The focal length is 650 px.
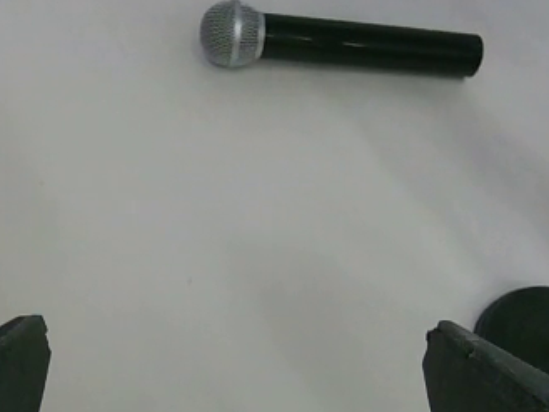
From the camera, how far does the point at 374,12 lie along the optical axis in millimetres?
613

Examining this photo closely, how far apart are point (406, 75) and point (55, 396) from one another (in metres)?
0.38

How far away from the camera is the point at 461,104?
56.0 cm

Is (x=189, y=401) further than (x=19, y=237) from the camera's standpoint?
No

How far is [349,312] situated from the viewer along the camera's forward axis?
423 millimetres

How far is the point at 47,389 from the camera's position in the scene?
356 mm

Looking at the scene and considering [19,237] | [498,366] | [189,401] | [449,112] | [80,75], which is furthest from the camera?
[449,112]

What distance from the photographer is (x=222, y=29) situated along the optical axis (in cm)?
50.1

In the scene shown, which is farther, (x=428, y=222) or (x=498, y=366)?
(x=428, y=222)

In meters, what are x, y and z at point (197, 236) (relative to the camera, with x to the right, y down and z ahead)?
(-0.052, 0.020, 0.437)

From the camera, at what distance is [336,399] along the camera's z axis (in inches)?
15.17

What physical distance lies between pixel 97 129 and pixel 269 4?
21.2 cm

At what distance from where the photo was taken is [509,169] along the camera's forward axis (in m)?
0.52

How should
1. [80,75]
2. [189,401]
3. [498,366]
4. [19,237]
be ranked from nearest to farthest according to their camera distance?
[498,366], [189,401], [19,237], [80,75]

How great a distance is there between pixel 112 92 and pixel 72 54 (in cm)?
5.2

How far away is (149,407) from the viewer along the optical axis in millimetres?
361

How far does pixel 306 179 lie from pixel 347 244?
6.0 centimetres

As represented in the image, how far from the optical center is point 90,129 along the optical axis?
1.555 feet

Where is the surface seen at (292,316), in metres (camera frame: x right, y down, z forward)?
(0.011, 0.070, 0.414)

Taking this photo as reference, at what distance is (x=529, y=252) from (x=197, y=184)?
24.2 centimetres

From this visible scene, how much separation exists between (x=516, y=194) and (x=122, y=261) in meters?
0.30

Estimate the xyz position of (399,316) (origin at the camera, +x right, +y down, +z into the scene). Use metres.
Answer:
(0.081, 0.072, 0.428)
